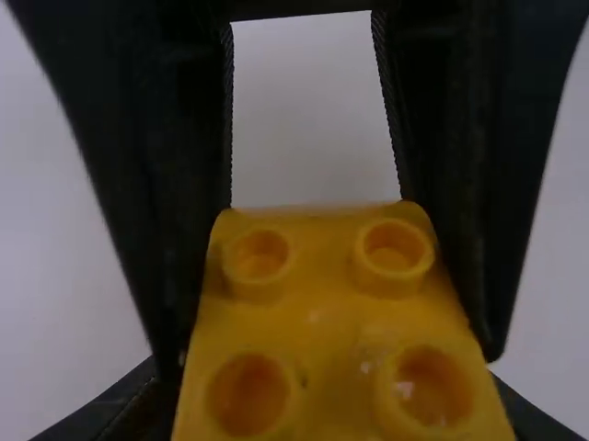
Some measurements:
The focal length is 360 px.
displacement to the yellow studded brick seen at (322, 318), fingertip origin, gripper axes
right: 0.2 centimetres, up: 4.0 centimetres, back: 3.2 centimetres
